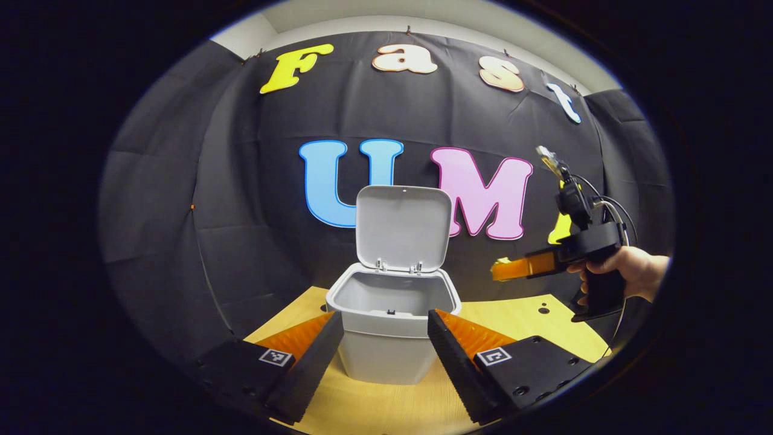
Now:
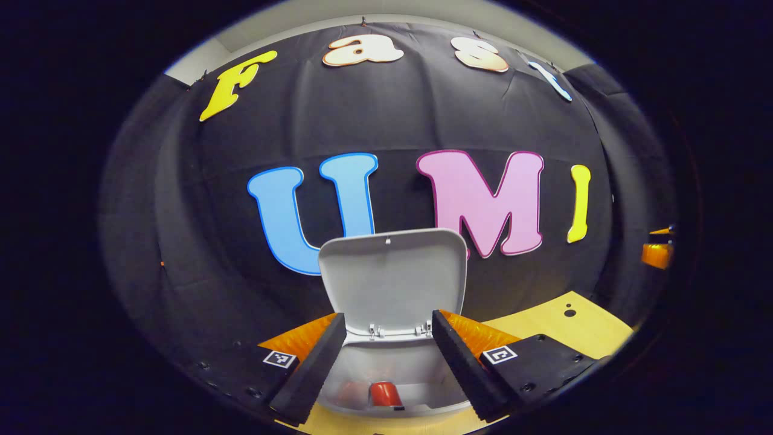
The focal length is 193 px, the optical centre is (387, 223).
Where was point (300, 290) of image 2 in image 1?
[320, 242]
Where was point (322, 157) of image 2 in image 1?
[363, 138]
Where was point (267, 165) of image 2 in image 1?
[319, 137]
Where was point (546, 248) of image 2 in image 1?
[527, 240]
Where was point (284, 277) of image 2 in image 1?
[309, 228]
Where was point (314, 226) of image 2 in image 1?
[347, 188]
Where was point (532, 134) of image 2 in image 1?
[529, 146]
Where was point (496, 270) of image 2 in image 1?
[480, 248]
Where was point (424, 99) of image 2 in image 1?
[446, 108]
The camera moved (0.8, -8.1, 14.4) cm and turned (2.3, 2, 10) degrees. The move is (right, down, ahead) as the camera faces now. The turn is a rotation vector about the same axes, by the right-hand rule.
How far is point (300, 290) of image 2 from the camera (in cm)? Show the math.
In image 1: (320, 242)
Lens distortion: too large to triangulate
Estimated depth ≈ 48.5 cm
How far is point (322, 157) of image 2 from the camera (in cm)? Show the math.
In image 1: (363, 138)
Lens distortion: too large to triangulate
Estimated depth ≈ 39.5 cm
